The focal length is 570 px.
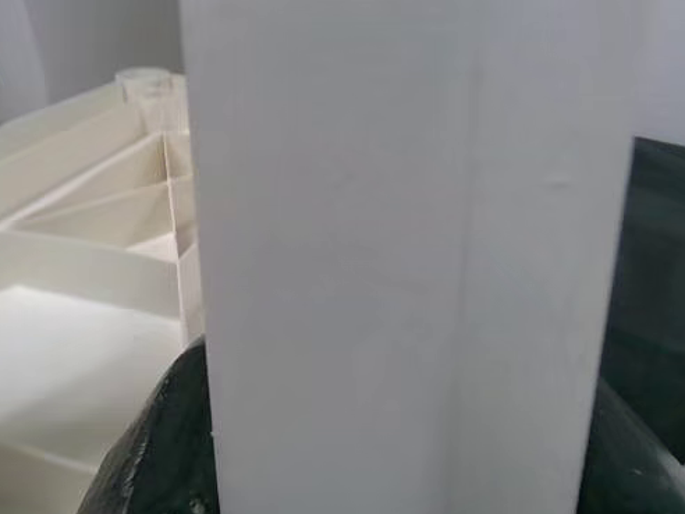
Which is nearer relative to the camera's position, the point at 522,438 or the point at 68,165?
the point at 522,438

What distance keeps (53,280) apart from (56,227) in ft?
0.172

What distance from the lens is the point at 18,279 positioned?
1.025ft

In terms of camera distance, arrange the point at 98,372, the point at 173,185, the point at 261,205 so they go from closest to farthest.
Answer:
the point at 261,205, the point at 98,372, the point at 173,185

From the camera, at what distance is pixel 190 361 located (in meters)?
0.072

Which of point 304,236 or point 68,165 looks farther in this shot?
point 68,165

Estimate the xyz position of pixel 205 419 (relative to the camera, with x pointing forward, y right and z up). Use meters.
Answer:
(0.065, -0.016, -0.019)

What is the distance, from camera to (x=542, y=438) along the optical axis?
5.7 centimetres

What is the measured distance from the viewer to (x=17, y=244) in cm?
32.8

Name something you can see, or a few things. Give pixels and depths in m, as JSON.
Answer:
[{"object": "leg", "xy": [410, 302], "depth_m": 0.054}]

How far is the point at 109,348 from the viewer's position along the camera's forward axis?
27.0 cm

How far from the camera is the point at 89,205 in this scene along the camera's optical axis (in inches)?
14.55

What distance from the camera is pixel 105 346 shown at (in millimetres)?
271

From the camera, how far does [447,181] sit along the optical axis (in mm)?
53

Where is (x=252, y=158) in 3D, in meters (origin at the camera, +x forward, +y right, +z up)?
(0.054, -0.009, 0.009)

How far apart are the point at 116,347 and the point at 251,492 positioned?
23.9 centimetres

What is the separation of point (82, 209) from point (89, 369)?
148 millimetres
